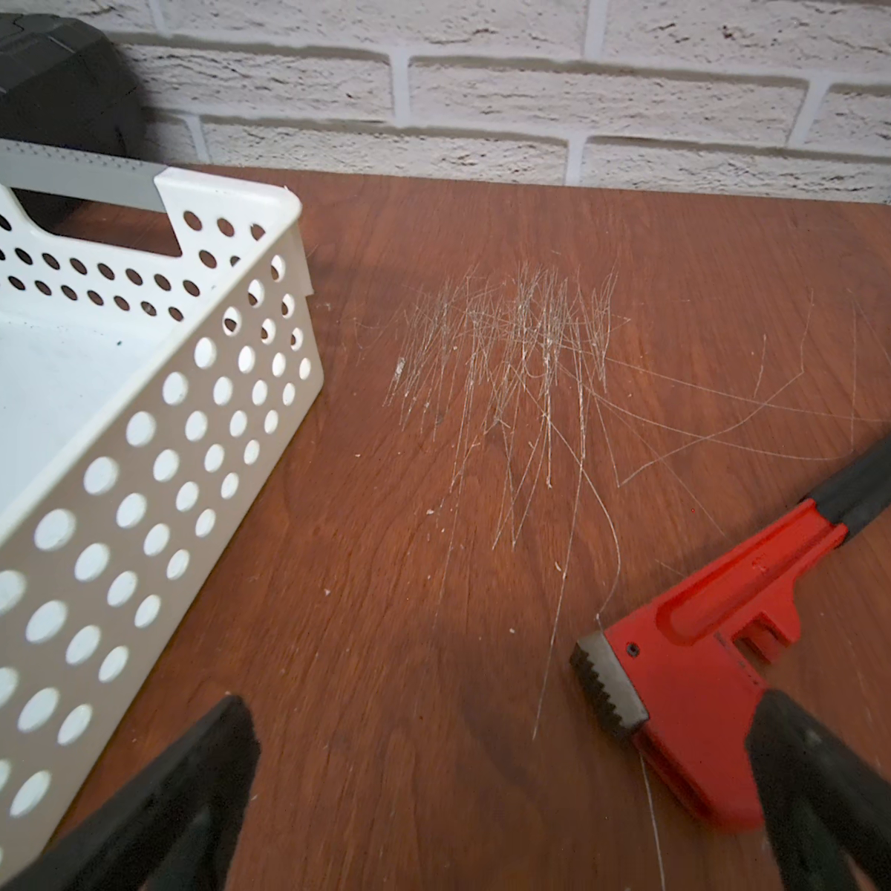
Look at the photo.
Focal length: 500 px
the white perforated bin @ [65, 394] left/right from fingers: Left by 0.196 meters.
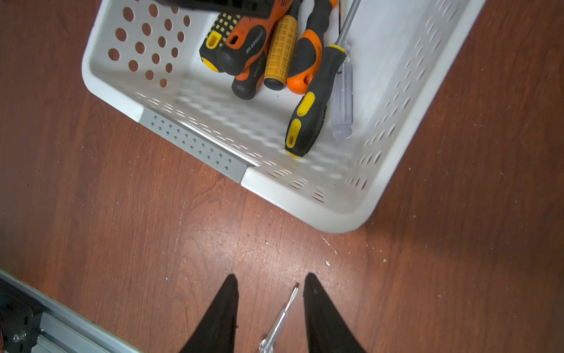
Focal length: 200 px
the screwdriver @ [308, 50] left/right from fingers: Right by 0.031 meters.
